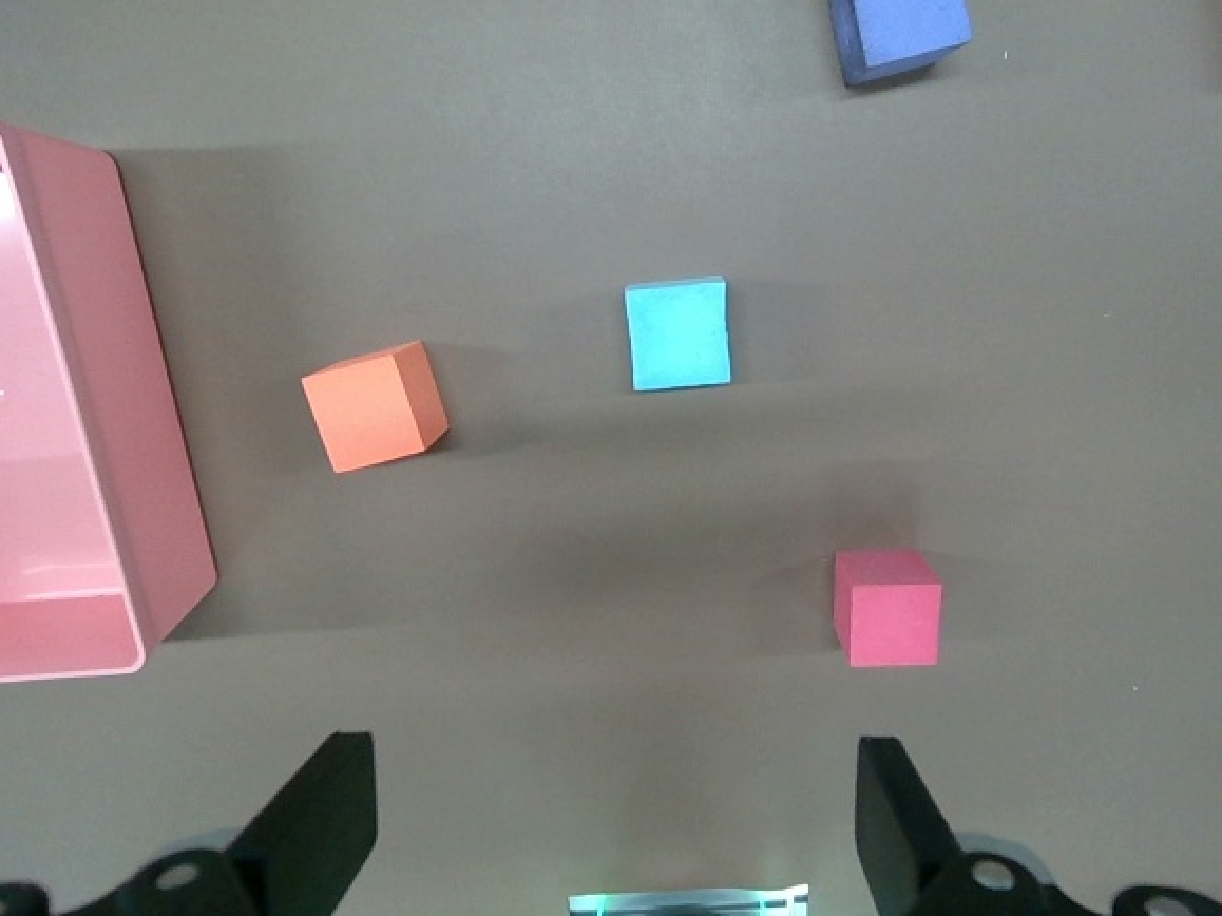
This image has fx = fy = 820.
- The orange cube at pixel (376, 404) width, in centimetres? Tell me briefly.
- It's about 7.7 cm across.
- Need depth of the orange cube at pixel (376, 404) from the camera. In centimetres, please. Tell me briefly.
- It's 49.3 cm away.
